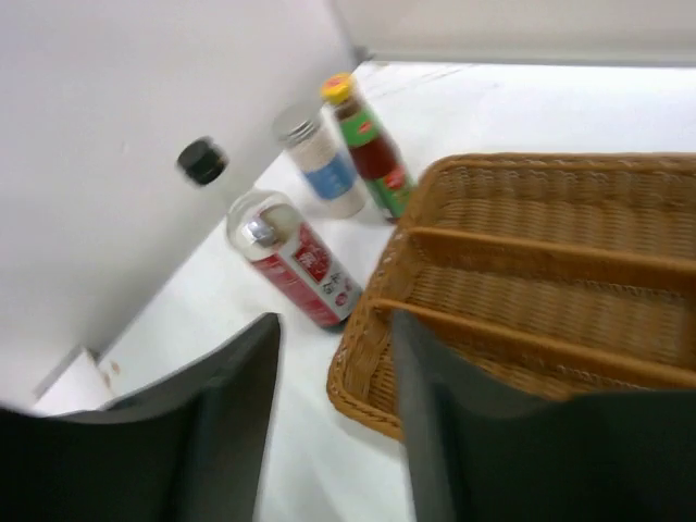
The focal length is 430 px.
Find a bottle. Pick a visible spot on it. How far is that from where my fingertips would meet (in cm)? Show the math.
Where the fingertips would meet: pixel (335, 320), depth ~ 14.9 cm
Bottle: pixel (375, 157), depth ~ 44.3 cm
Ahead = object depth - fingertip depth = 44.3 - 14.9 = 29.4 cm
Right of the fingertips ~ 3.2 cm
Down from the fingertips ~ -13.1 cm
Distance = sqrt(ahead**2 + right**2 + down**2) = sqrt(29.4**2 + 3.2**2 + (-13.1)**2) = 32.3 cm
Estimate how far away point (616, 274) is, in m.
0.341
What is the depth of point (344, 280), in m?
0.434
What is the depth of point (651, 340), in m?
0.330
